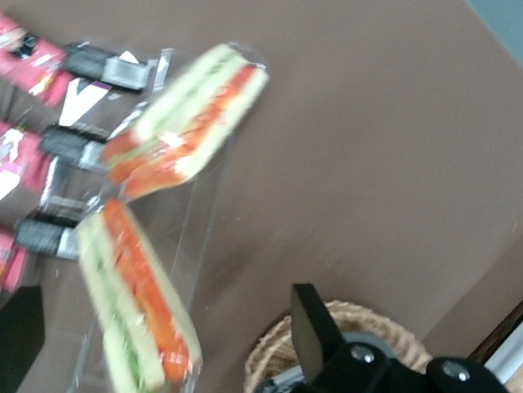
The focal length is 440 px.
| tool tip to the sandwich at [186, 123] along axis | 128 mm |
